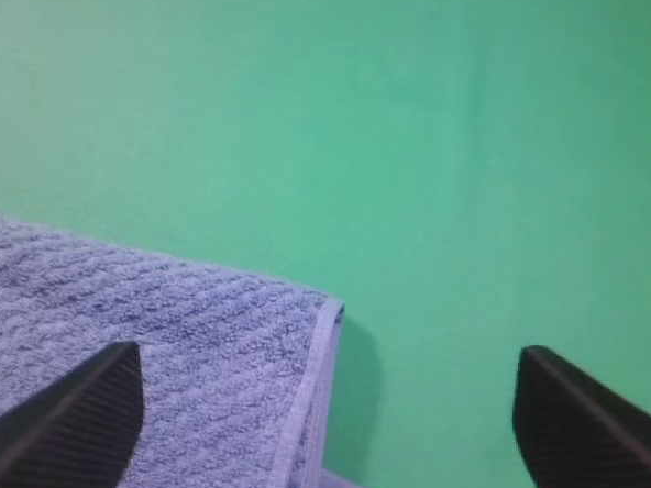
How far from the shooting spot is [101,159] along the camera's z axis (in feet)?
0.855

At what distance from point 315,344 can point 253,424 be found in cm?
3.6

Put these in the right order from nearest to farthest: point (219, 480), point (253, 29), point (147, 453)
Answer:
1. point (147, 453)
2. point (219, 480)
3. point (253, 29)

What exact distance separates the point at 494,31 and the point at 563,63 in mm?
40

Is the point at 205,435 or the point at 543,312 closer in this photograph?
the point at 205,435

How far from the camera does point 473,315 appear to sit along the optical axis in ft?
0.786

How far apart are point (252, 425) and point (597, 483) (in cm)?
14.4

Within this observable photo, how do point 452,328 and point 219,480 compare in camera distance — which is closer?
point 219,480

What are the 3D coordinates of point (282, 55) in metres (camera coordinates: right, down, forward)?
(-0.023, -0.100, 0.285)

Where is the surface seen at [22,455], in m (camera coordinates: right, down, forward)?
(-0.040, 0.028, 0.074)

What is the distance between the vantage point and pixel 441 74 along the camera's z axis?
0.283m

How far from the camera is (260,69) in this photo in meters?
0.281

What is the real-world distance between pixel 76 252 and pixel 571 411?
19.8 cm

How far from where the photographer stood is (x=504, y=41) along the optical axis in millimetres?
292

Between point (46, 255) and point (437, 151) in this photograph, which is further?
point (437, 151)

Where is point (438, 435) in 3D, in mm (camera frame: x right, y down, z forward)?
(45, 77, 223)

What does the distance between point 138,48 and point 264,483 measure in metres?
0.221

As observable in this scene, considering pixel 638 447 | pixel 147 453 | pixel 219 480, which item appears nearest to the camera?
pixel 638 447

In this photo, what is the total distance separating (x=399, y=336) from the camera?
236mm

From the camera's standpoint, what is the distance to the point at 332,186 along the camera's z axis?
0.259m

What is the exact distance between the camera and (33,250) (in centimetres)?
22.3

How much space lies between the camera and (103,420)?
9.0cm

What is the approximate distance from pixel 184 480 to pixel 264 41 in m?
0.214
